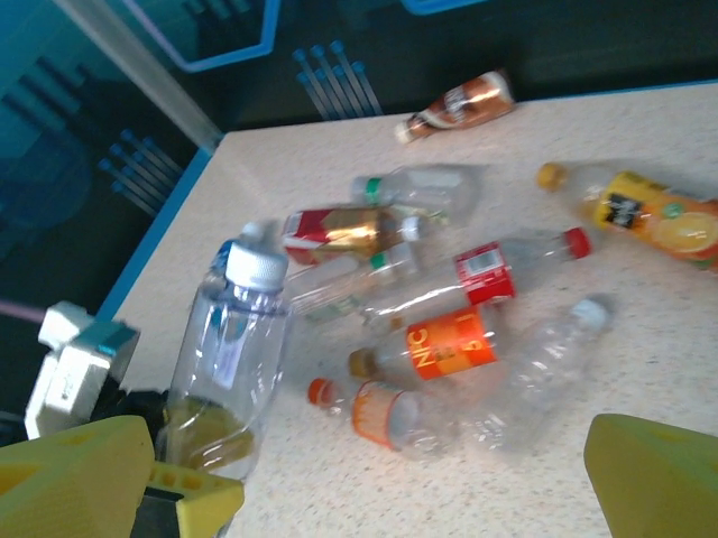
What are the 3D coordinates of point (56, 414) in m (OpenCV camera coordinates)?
(-0.149, 0.069, 0.213)

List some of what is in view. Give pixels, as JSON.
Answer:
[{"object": "clear plastic bottle", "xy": [229, 359]}]

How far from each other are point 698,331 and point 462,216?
26.0cm

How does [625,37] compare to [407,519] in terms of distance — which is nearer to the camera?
[407,519]

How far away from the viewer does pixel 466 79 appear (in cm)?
62.5

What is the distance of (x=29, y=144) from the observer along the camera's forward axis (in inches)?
27.86

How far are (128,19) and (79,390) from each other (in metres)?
0.791

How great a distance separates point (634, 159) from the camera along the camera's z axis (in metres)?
0.487

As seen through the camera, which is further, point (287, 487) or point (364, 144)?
point (364, 144)

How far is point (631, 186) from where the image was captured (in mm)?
406

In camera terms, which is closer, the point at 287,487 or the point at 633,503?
the point at 633,503

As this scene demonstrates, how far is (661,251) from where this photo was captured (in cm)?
42.4

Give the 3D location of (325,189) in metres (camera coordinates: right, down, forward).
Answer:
(-0.055, -0.132, 0.692)

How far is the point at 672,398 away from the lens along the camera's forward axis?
0.361 meters

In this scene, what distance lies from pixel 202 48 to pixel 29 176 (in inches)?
14.07

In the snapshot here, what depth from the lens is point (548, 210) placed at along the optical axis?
0.502 m

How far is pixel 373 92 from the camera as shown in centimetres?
70.8

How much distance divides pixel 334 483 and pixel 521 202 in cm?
37.9
